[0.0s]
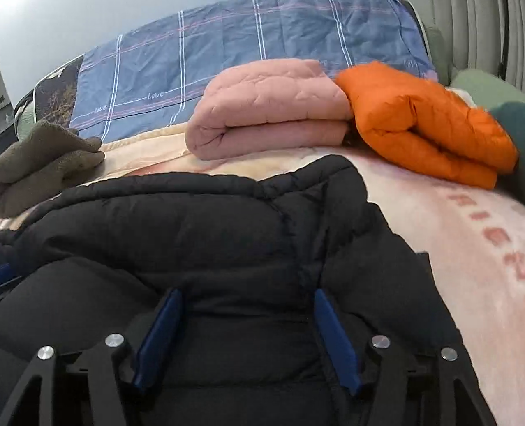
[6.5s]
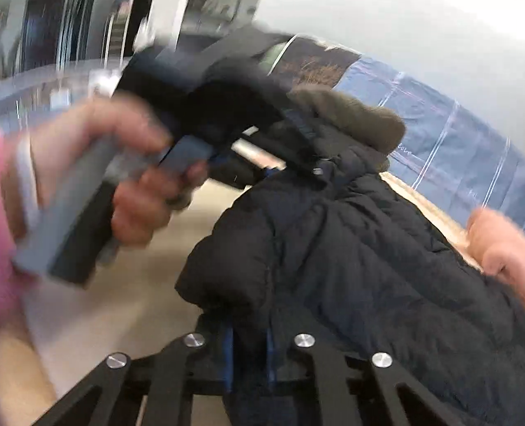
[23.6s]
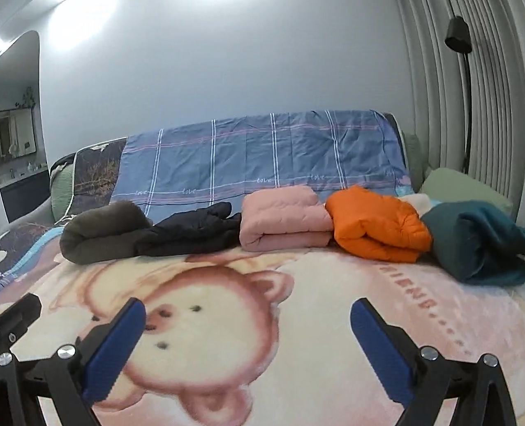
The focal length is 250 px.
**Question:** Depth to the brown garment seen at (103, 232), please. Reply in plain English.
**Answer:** Maybe 57.8 centimeters.

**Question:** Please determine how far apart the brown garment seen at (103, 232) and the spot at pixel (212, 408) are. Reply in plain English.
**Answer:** Roughly 54.3 centimeters.

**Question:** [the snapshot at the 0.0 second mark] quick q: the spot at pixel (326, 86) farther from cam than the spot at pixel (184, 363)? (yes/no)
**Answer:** yes

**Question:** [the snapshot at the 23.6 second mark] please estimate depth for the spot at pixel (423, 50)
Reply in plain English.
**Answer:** Maybe 106.6 centimeters.

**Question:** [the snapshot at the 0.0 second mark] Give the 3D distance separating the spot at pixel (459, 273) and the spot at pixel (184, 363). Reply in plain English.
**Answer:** Approximately 17.8 centimeters.

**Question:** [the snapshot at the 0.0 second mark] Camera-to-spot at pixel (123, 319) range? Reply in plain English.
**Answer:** I'd say 9.6 centimeters.

